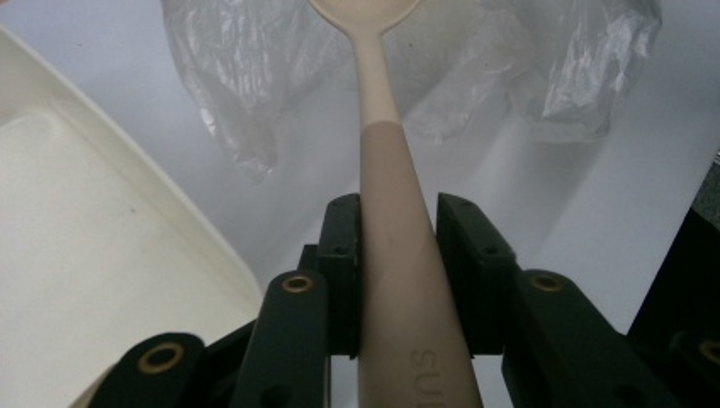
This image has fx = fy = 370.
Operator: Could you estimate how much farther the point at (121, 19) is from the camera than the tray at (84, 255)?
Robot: That's about 3.4in.
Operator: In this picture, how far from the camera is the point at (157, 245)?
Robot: The camera is 8.4in from the point at (157, 245).
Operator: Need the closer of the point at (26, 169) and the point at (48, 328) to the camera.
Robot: Looks like the point at (48, 328).
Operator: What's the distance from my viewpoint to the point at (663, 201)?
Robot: About 9.4in.
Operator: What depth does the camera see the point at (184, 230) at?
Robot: 8.5in.
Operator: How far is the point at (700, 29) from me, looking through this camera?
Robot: The depth is 12.3in.
